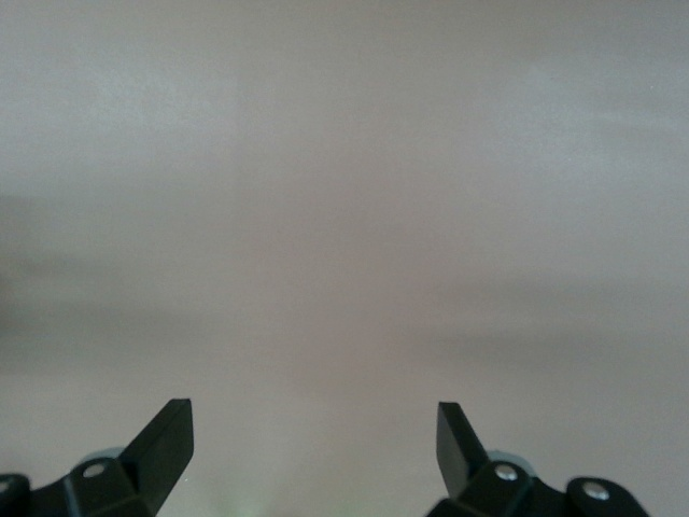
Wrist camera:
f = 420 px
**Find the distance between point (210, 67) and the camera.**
51 centimetres or so.

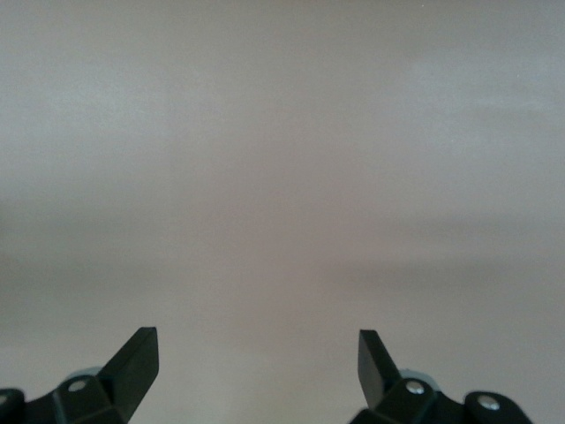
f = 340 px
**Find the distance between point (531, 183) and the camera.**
52 centimetres or so.

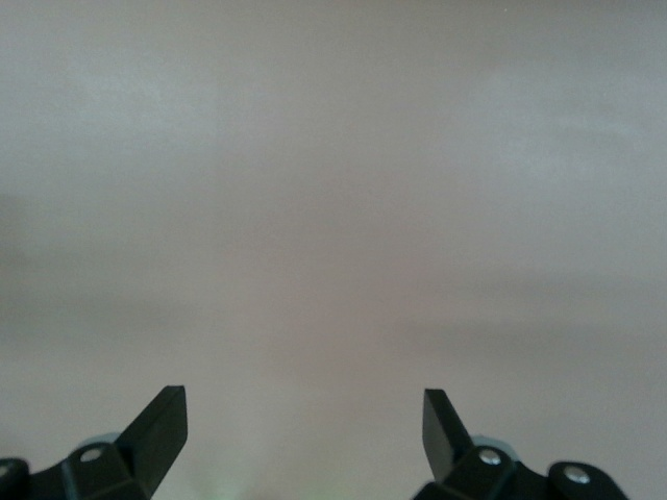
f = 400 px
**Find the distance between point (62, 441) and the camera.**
63 centimetres or so.

